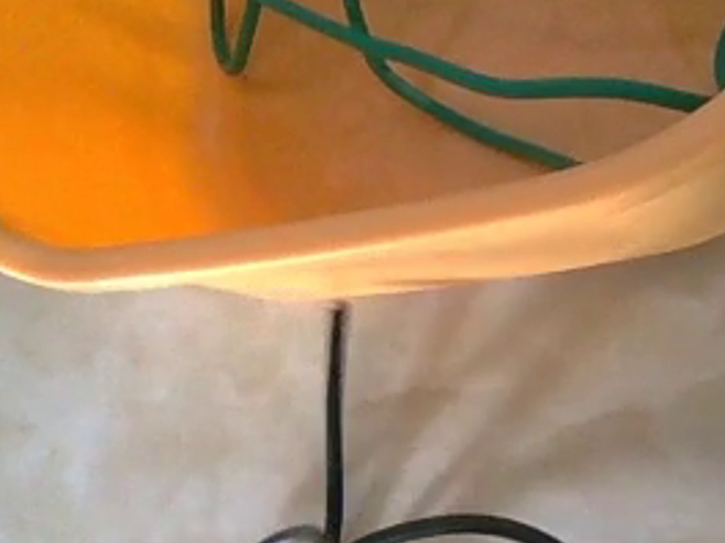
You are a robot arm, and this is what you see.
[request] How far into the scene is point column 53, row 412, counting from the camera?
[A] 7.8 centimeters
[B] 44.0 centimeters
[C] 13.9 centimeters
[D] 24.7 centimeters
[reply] D
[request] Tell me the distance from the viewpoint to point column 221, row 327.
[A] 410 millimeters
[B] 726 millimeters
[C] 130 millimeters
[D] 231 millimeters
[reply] D
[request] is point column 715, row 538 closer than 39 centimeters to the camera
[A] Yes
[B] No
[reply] A
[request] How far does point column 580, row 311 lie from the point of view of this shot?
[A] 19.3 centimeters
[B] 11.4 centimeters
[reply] A
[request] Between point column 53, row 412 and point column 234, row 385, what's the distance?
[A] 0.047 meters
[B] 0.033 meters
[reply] A
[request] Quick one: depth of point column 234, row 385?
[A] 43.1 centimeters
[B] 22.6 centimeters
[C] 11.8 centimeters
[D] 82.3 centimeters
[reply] B
